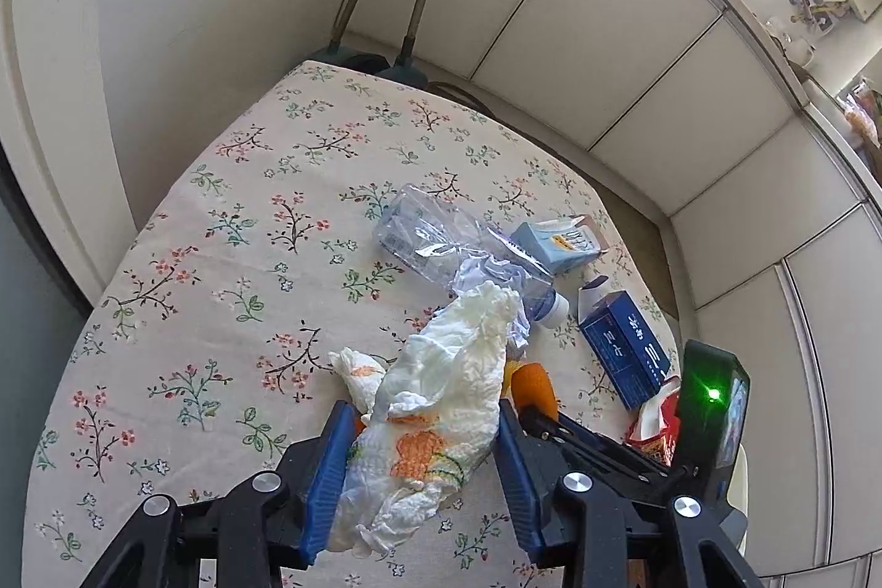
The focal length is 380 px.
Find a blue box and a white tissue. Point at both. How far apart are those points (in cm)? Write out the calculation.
Blue box: at (617, 333), depth: about 34.1 cm
White tissue: at (436, 408), depth: about 9.9 cm
Offset in the image plane: about 18.7 cm
Depth offset = 34.1 - 9.9 = 24.2 cm
Total distance = sqrt(offset in the image plane^2 + depth offset^2) = sqrt(18.7^2 + 24.2^2) = 30.6 cm
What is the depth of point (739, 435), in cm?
13.0
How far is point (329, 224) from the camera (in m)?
0.299
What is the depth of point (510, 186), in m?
0.403
